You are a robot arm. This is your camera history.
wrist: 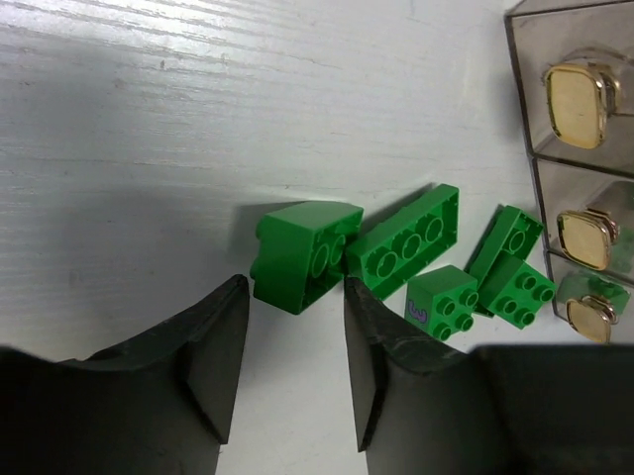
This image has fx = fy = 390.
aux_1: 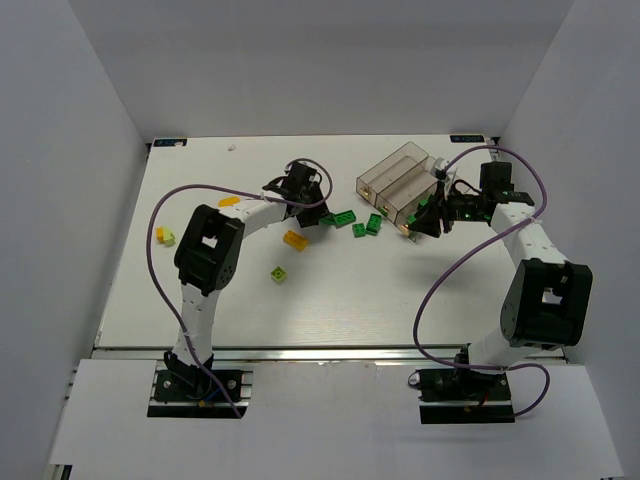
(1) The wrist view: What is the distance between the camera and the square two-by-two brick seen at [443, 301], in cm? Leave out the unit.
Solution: 19.5
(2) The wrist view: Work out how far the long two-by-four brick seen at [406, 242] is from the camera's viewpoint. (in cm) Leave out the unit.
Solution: 16.7
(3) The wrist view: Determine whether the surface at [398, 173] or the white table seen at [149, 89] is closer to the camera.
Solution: white table seen at [149, 89]
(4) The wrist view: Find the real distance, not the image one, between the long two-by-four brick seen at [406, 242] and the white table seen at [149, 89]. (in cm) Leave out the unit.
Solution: 11.3
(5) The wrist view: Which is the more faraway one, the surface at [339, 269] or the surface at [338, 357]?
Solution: surface at [338, 357]
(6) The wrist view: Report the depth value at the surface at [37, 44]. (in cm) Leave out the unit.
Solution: 10.1
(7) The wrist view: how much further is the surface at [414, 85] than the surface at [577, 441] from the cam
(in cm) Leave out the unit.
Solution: 13.3
